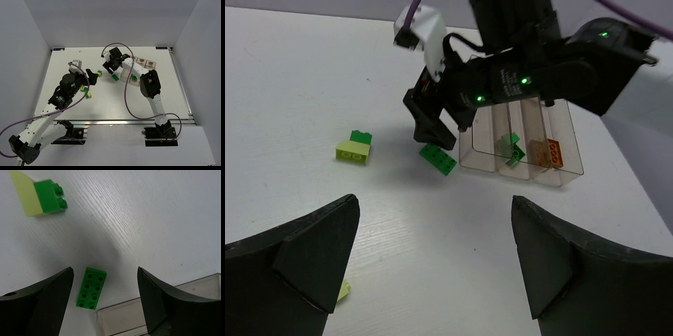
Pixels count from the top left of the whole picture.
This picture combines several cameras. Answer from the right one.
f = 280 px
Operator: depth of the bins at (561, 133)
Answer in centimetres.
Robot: approximately 60.6 centimetres
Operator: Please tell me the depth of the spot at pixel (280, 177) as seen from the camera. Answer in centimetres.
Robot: approximately 38.9 centimetres
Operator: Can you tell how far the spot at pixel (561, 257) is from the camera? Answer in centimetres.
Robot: approximately 8.5 centimetres
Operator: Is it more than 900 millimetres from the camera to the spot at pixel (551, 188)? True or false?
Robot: false
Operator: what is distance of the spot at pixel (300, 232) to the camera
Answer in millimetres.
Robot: approximately 93 millimetres
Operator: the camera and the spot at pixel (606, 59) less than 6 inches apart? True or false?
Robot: false
